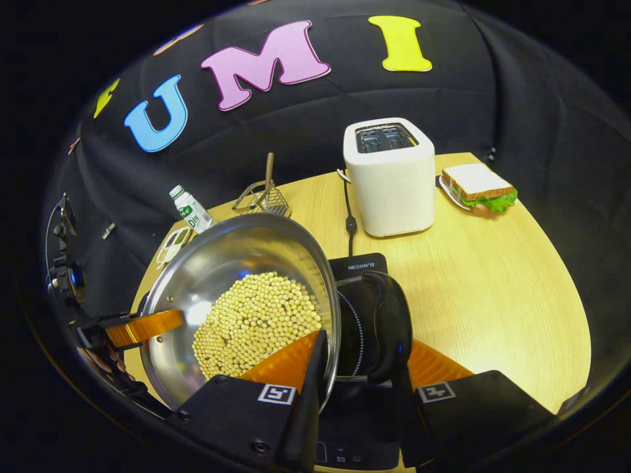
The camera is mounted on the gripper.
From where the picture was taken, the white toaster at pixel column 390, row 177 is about 24.1 cm away.
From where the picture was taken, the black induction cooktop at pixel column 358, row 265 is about 25.4 cm away.
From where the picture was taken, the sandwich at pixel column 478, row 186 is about 26.5 cm away.
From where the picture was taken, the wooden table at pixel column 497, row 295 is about 18.7 cm away.
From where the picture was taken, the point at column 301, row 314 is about 19.5 cm away.
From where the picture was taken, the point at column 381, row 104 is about 50.9 cm away.
